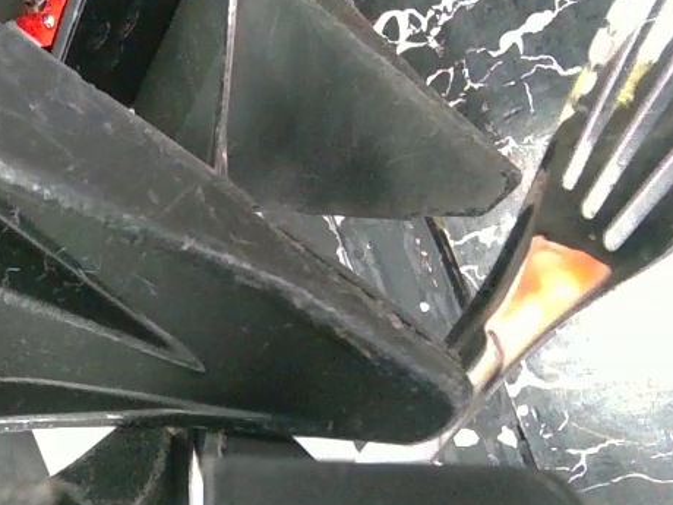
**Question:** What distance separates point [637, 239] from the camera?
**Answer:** approximately 103 millimetres

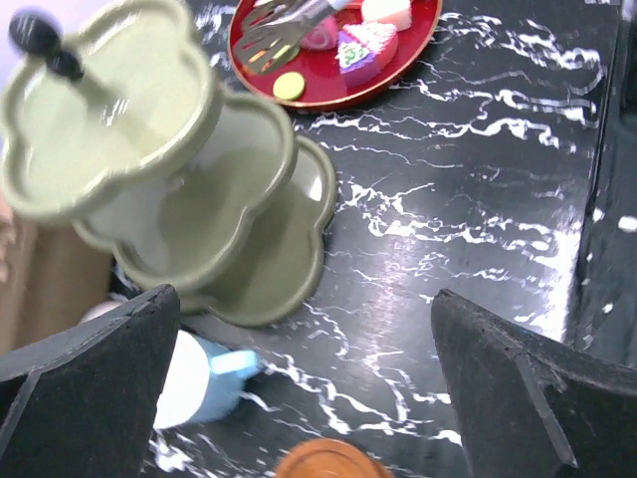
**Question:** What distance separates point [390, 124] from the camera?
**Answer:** approximately 544 millimetres

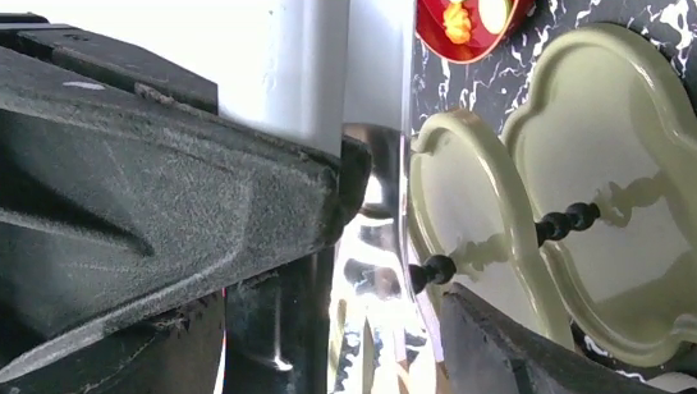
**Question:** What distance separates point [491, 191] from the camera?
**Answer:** approximately 333 millimetres

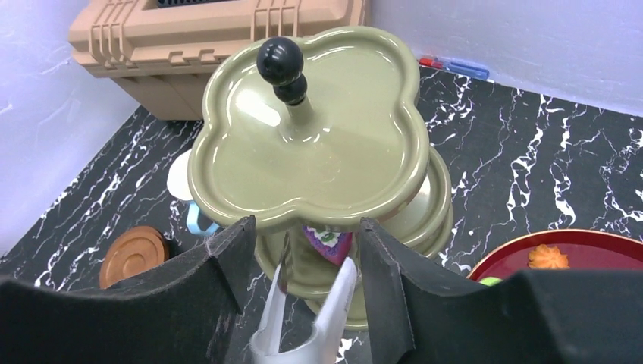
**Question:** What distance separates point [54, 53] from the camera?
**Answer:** approximately 589 millimetres

